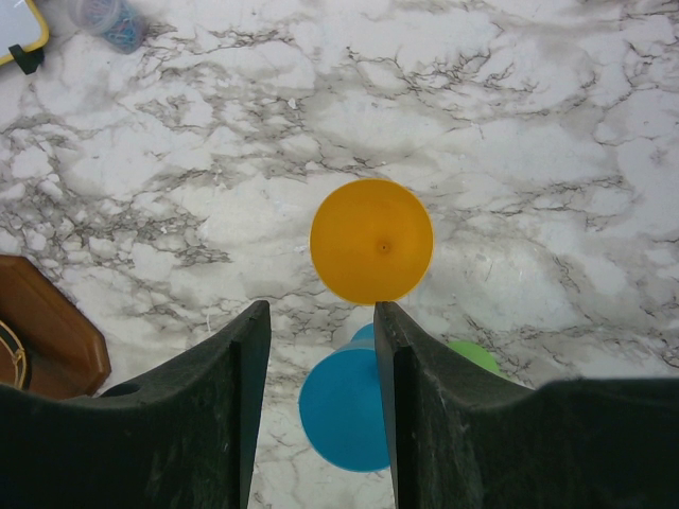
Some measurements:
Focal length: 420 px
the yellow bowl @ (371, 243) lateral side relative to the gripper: Right.
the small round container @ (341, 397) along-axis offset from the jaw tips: 22 millimeters.
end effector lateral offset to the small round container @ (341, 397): 7 millimeters right.
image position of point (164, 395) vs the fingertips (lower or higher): Lower.
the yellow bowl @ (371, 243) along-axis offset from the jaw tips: 101 millimeters.
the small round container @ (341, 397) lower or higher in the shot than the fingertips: Lower.
